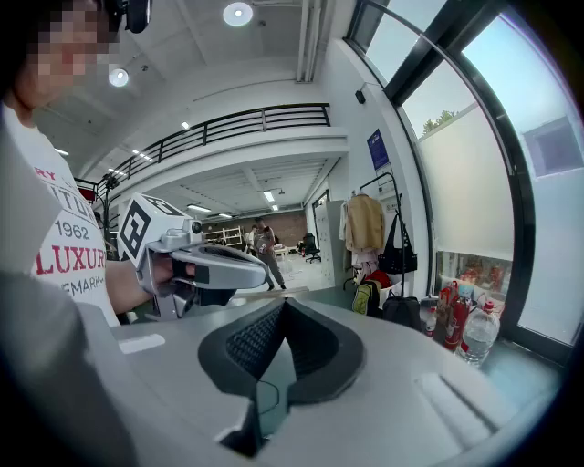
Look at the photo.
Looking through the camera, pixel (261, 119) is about 2.46 meters away.
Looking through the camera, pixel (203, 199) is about 4.43 meters away.
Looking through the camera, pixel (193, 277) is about 0.13 meters away.
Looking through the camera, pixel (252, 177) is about 3.37 meters away.
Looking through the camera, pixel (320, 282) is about 3.50 meters away.
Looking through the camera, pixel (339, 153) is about 2.35 meters away.
